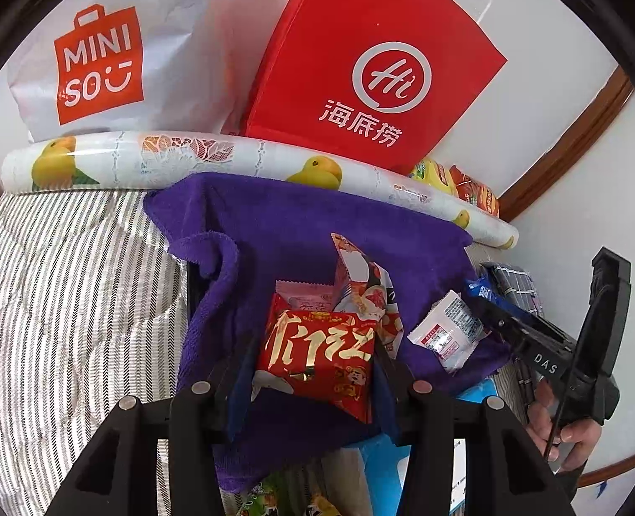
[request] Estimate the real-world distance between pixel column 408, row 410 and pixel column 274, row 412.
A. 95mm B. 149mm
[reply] A.
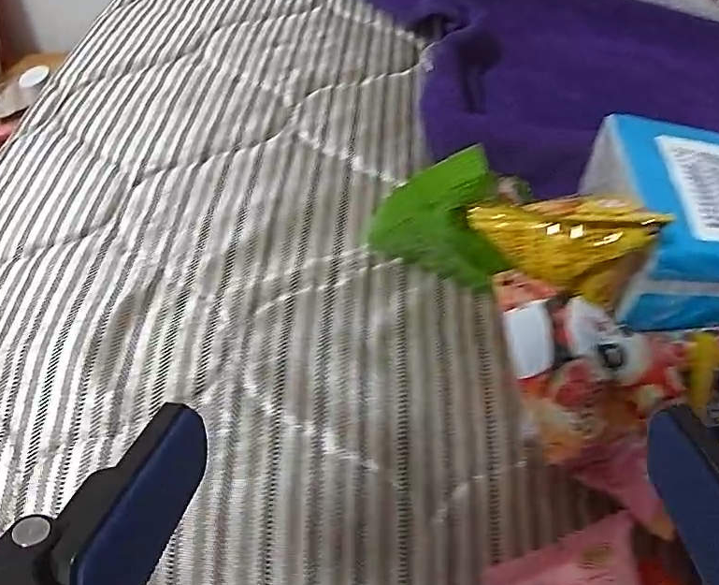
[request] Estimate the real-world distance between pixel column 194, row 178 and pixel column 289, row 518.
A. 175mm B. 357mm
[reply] A.
